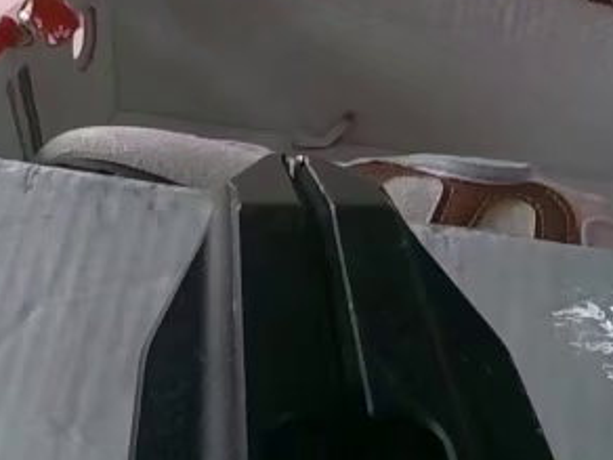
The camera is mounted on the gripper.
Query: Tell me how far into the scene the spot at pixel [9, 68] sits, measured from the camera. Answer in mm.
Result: 219 mm from the camera.
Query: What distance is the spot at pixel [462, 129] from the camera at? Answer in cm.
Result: It's about 29.2 cm away.
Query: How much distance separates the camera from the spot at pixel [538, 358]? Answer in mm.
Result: I'd estimate 121 mm.
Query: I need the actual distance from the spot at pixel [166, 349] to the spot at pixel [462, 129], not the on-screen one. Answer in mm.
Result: Estimated: 236 mm.
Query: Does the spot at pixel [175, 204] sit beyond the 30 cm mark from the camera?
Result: nope
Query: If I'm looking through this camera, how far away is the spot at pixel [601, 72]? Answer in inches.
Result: Close to 10.7 in.
